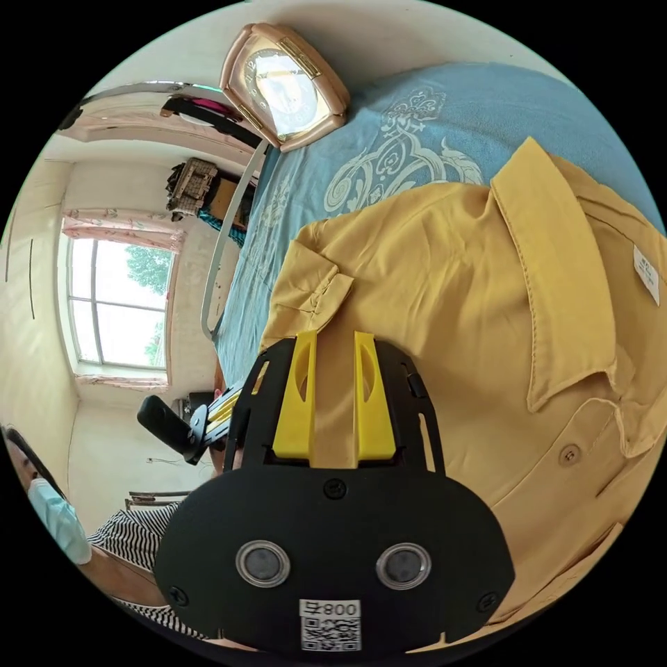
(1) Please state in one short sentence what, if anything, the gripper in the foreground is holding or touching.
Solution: The gripper's jaws are open over the fabric of a garment, and they do not appear to be holding anything firmly.
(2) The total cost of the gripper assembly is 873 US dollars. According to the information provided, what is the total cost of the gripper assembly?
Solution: 873 US dollars
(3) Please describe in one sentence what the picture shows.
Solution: The picture shows a fisheye view from a black gripper with yellow jaws positioned over a mustard-yellow shirt on a blue patterned bed cover, with a window and a partly visible person at the left.
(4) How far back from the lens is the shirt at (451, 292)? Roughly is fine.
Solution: About 5 in.
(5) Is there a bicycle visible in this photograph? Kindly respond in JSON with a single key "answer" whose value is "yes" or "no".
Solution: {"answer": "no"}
